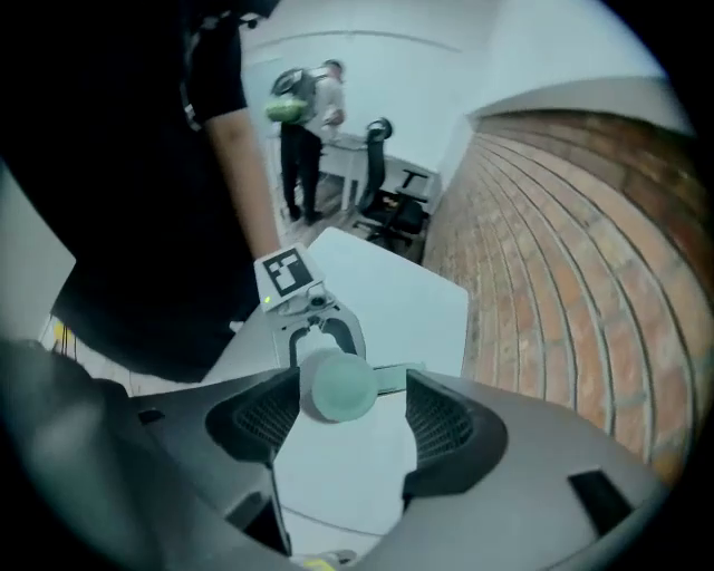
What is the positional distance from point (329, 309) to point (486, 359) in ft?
1.34

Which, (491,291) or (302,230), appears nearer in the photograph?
(491,291)

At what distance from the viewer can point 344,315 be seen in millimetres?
240

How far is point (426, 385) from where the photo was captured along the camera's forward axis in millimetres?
67

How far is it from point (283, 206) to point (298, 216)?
0.30 meters

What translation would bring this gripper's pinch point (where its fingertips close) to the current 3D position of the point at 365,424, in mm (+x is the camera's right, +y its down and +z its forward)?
(36, 251, 212)

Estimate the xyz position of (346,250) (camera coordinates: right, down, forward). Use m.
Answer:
(-0.022, -0.137, 0.578)

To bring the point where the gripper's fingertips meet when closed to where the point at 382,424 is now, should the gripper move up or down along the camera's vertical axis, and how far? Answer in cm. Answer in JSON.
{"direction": "down", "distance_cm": 25.6}

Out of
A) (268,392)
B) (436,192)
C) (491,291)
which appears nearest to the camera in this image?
(268,392)

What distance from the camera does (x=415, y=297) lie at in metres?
0.51

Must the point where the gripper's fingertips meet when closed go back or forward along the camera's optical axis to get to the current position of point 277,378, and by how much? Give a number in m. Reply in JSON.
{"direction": "back", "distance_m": 0.034}

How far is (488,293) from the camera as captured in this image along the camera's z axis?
44.6 cm

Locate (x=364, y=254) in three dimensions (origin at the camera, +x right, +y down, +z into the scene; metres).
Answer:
(0.041, -0.121, 0.579)

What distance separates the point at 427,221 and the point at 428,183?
0.66 meters

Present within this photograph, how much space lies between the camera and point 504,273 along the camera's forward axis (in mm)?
397

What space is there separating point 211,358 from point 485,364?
65.9 cm

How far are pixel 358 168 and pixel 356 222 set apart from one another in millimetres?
971

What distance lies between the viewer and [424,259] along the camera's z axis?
146.2 centimetres

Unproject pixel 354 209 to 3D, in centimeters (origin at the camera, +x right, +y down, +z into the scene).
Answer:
(2.0, -99.7, 196.4)

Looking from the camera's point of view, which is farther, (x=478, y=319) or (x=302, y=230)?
(x=302, y=230)

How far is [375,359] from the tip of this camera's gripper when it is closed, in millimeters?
324

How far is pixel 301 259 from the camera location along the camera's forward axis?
0.21 m

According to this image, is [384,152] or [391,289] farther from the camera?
[384,152]

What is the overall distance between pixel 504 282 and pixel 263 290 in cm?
57.6

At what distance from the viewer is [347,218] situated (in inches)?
72.50

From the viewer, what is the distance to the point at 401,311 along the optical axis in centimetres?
48.0

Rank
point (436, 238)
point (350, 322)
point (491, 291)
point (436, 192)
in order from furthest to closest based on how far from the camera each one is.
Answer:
1. point (436, 192)
2. point (436, 238)
3. point (491, 291)
4. point (350, 322)
